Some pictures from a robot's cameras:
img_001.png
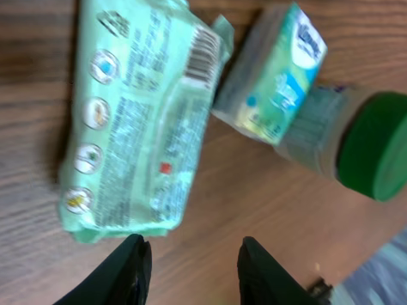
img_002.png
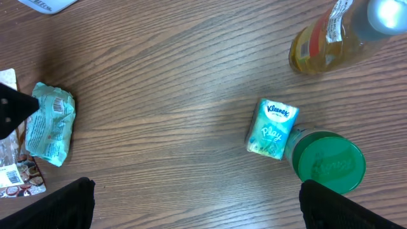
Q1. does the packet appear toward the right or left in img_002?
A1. Left

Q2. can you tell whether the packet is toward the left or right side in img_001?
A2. Right

